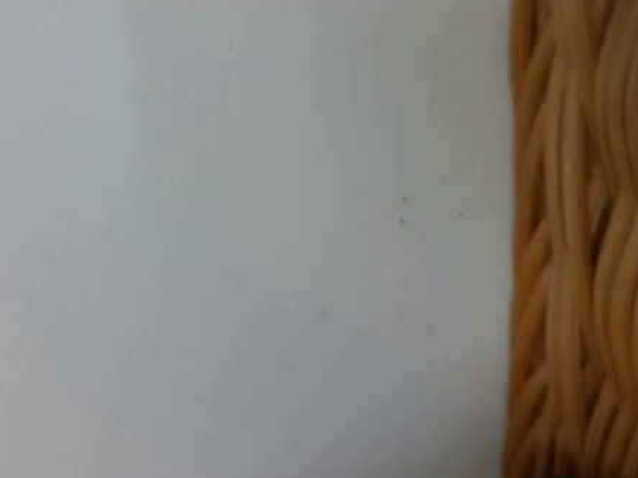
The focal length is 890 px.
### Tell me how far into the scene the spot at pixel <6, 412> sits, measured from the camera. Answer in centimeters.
The distance between the lens and the spot at pixel <6, 412> is 10.8 cm.

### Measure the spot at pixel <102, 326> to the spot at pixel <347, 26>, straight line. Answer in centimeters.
The 3D distance between the spot at pixel <102, 326> and the spot at pixel <347, 26> comes to 4.9 cm.

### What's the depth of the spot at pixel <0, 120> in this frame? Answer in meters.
From the viewpoint of this photo, the spot at pixel <0, 120> is 0.101 m away.

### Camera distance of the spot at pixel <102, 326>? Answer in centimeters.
Seen from the camera, the spot at pixel <102, 326> lies at a depth of 11.1 cm.

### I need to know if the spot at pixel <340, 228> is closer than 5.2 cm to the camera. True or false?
false

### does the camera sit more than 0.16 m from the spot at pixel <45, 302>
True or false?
false

